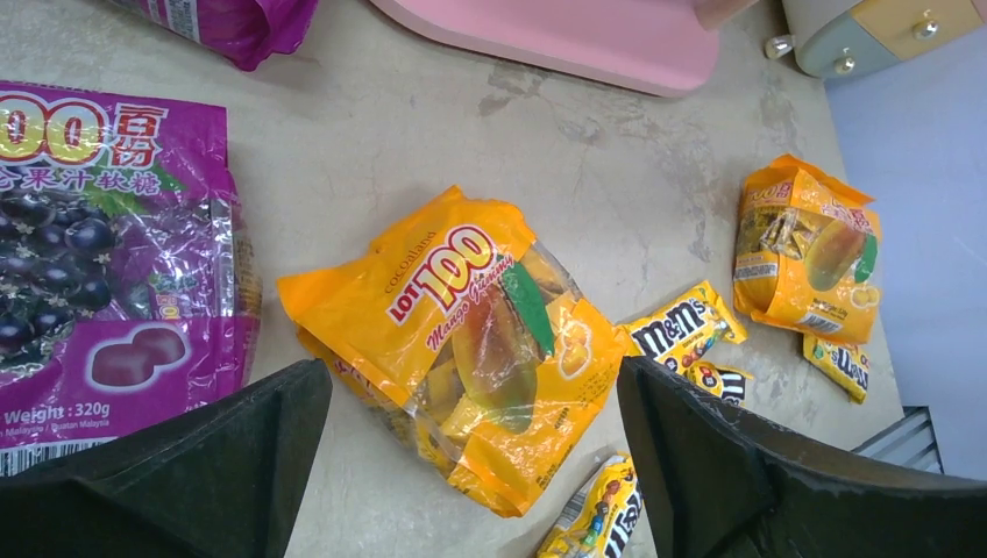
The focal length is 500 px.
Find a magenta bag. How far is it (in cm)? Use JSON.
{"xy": [248, 29], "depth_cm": 24.7}
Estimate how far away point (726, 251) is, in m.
0.498
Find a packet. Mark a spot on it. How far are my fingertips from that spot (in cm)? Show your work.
Where the fingertips would meet: pixel (474, 368), depth ~ 14.8 cm
Packet: pixel (807, 291), depth ~ 45.0 cm
Forward = object depth - fingertip depth = 45.0 - 14.8 = 30.2 cm
Right of the fingertips ~ 28.5 cm
Down from the fingertips ~ -1.8 cm
Straight-line distance = sqrt(forward**2 + right**2 + down**2) = sqrt(30.2**2 + 28.5**2 + (-1.8)**2) = 41.6 cm
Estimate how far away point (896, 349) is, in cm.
67.8
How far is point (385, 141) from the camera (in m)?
0.323
